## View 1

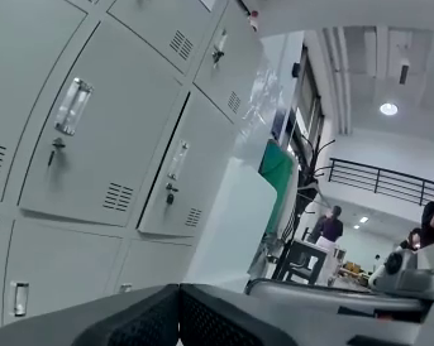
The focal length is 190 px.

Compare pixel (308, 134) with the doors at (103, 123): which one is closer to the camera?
The doors at (103, 123).
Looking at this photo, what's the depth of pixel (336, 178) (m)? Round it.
6.1 m.
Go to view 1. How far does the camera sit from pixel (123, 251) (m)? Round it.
0.4 m.
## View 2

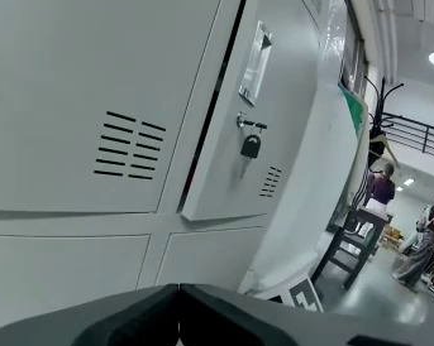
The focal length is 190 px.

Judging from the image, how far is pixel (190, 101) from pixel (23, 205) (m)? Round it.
0.2 m.
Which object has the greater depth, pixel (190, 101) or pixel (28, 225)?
Pixel (190, 101).
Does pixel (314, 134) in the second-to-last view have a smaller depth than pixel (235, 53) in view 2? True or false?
False.
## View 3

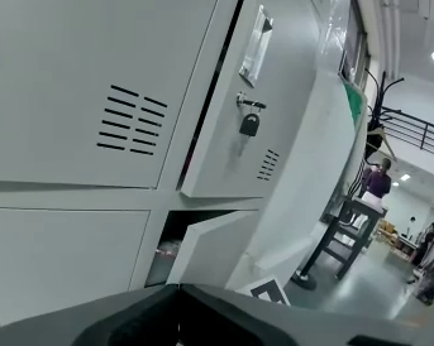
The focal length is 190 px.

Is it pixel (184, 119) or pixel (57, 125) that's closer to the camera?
Pixel (57, 125).
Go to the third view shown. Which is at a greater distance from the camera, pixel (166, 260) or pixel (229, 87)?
Pixel (166, 260).
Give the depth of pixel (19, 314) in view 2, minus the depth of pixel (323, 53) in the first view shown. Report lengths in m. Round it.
-3.8 m.
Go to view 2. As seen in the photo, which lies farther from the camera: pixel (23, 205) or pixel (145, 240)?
Pixel (145, 240).
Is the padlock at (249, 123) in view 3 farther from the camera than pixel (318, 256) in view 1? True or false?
False.
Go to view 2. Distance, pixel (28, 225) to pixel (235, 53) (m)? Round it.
0.3 m.
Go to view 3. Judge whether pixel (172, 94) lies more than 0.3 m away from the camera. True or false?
False.
